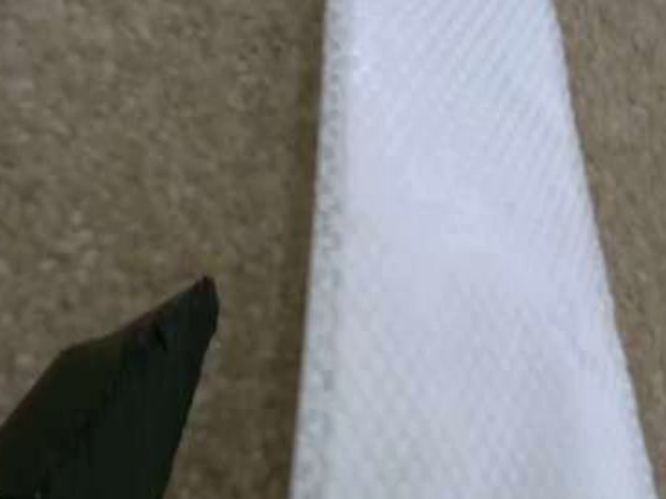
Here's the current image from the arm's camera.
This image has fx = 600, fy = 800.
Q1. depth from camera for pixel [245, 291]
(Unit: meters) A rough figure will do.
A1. Looks like 0.14 m.

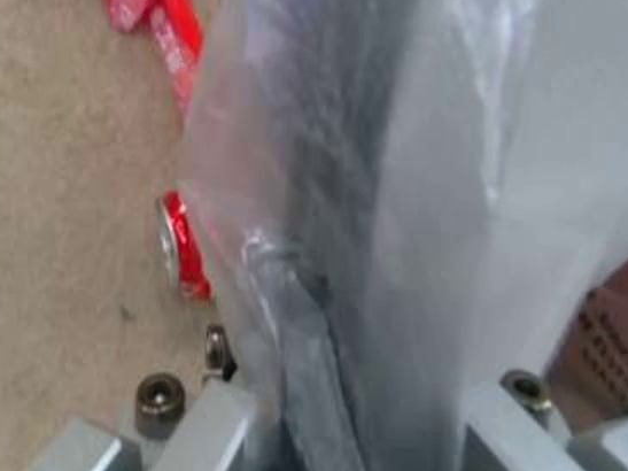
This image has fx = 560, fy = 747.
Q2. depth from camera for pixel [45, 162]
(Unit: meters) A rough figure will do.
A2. Looks like 0.39 m.

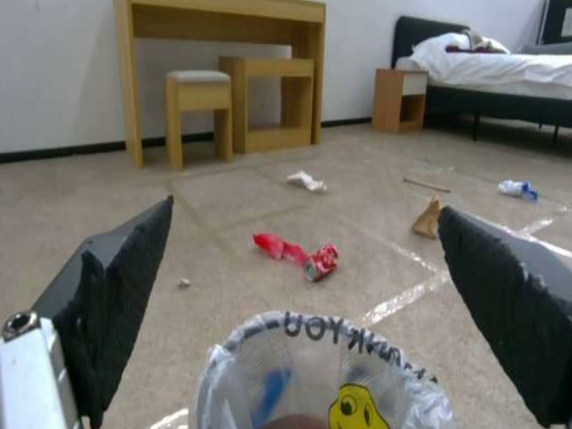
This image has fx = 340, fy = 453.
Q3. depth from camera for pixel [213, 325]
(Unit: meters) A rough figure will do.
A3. Looks like 0.85 m.

